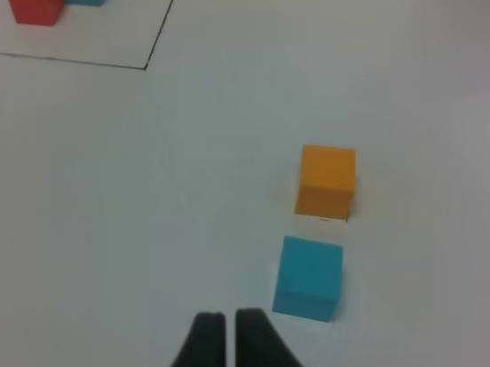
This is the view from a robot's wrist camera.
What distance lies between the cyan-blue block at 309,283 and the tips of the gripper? Around 24.0 centimeters.
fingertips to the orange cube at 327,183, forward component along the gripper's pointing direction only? Around 27.1 centimeters.
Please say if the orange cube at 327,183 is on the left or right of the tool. Right.
